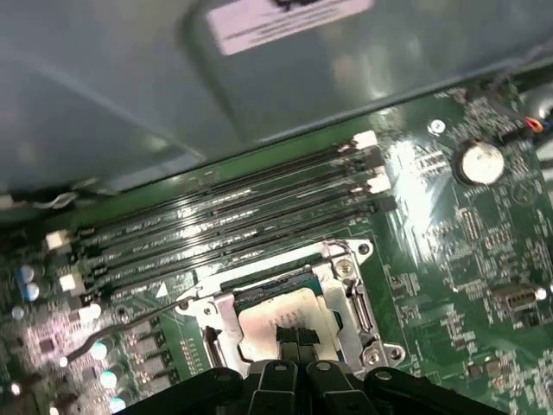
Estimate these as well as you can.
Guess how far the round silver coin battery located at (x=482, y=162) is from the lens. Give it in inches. 6 inches
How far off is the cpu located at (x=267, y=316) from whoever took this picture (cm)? 17 centimetres
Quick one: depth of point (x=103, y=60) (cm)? 6 centimetres
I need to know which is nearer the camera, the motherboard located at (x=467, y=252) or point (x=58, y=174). point (x=58, y=174)
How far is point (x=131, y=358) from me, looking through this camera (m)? 0.18 metres
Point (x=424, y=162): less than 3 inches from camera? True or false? false
